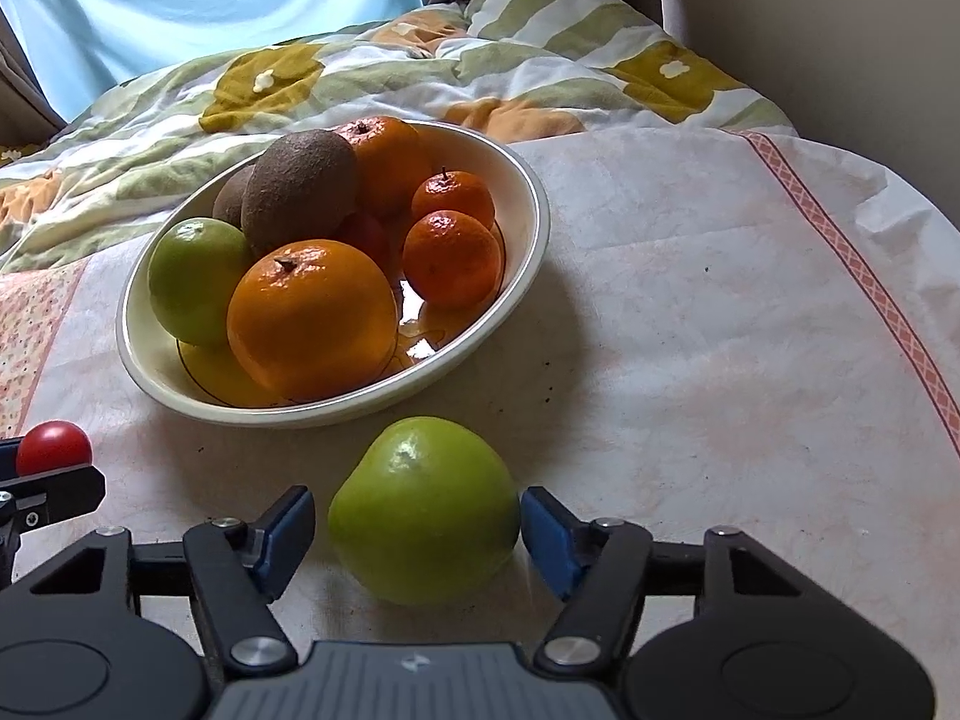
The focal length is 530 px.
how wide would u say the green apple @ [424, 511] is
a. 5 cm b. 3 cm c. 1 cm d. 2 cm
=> a
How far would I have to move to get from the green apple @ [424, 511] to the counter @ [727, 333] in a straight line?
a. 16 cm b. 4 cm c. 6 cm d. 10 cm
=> a
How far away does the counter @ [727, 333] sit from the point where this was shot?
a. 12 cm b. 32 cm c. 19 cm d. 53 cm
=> c
